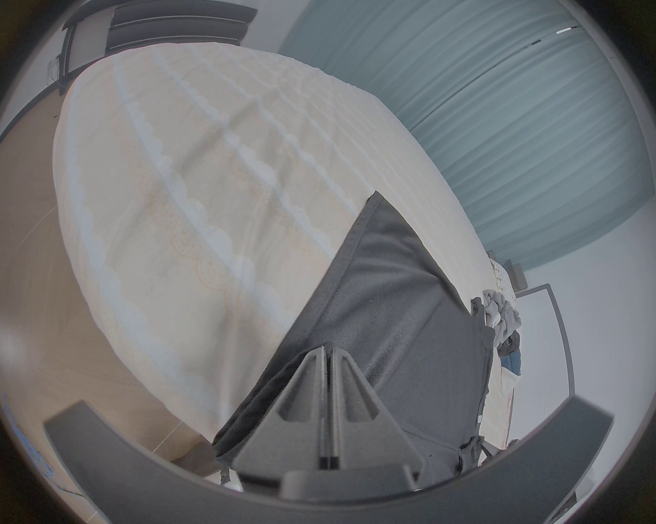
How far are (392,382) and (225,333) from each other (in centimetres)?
15.6

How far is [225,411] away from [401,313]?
190mm

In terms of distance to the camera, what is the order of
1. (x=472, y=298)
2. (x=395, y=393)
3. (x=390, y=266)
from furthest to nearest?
(x=472, y=298) > (x=390, y=266) > (x=395, y=393)

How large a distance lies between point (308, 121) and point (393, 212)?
19.7 centimetres

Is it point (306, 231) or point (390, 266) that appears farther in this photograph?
point (390, 266)

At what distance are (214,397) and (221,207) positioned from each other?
0.132 m

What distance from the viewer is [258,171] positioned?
0.151 m

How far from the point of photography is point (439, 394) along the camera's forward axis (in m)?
0.186

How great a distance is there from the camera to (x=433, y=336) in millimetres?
219

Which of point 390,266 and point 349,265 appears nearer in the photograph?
point 349,265

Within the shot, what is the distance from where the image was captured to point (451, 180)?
4.023 ft

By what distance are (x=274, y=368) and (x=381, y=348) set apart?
0.332 ft

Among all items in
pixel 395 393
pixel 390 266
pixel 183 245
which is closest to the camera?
pixel 183 245

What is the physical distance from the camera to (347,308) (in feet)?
0.489

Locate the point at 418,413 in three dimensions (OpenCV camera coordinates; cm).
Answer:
(10.5, 17.6, 15.2)

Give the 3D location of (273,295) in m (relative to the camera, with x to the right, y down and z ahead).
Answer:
(-0.039, 0.024, 0.124)

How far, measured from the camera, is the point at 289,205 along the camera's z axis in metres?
0.161

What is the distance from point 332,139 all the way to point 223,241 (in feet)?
0.825

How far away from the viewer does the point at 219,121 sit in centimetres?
13.9

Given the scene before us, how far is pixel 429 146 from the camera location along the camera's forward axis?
1.155 metres

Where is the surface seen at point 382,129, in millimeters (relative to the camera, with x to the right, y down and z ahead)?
(185, -448, 492)

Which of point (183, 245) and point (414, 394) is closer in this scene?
point (183, 245)

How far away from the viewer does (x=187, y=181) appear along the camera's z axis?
109 millimetres
